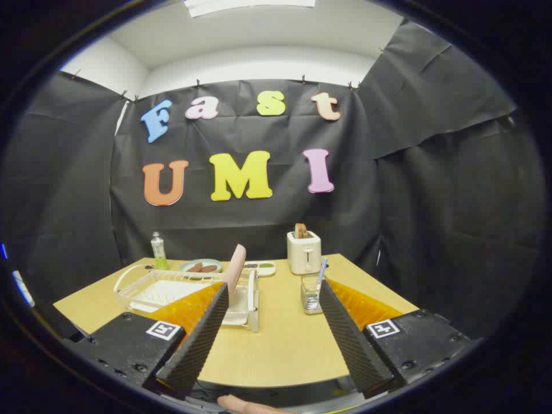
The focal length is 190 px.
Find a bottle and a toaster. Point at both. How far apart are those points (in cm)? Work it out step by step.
Bottle: at (158, 243), depth ≈ 73.9 cm
Toaster: at (304, 248), depth ≈ 71.3 cm
Difference in the image plane ≈ 66.7 cm
Depth difference = 73.9 − 71.3 = 2.6 cm
Distance = √(difference in the image plane² + depth difference²) = √(66.7² + 2.6²) = 66.8 cm
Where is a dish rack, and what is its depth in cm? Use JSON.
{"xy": [163, 286], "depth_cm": 54.5}
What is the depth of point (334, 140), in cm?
106.9
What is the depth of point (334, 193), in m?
1.091
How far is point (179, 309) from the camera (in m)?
0.087
